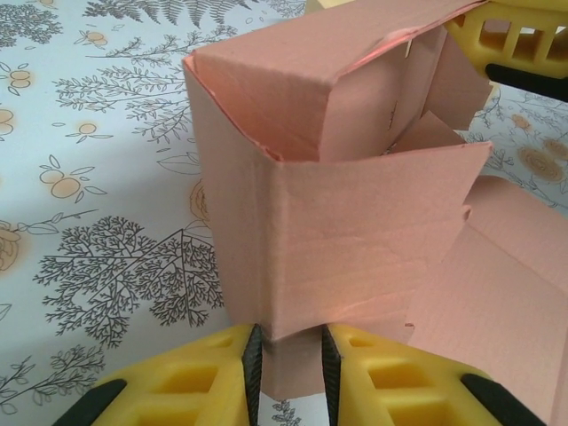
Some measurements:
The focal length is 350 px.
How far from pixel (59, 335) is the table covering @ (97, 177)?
I get 78 mm.

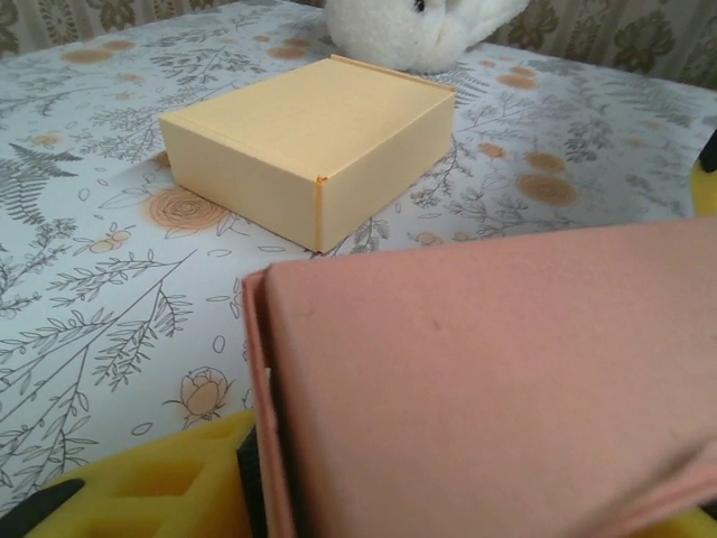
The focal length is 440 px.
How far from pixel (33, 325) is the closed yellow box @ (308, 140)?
I get 140 mm.

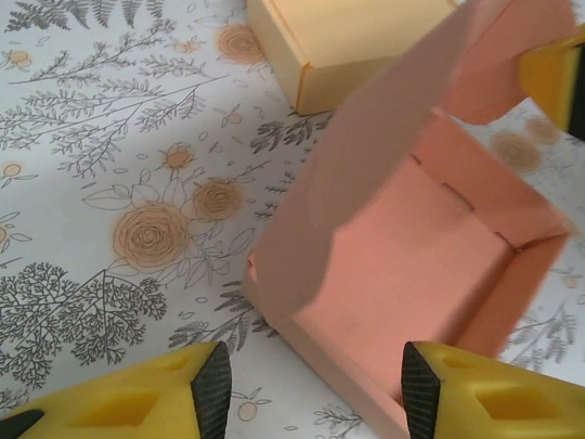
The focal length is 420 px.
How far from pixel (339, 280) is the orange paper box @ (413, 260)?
I get 47 mm.

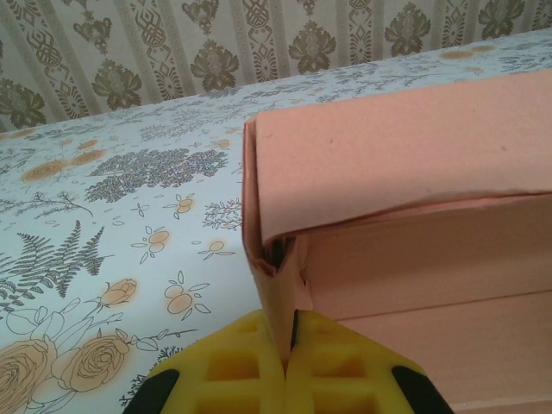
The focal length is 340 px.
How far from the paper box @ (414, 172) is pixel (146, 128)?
I get 380 mm.

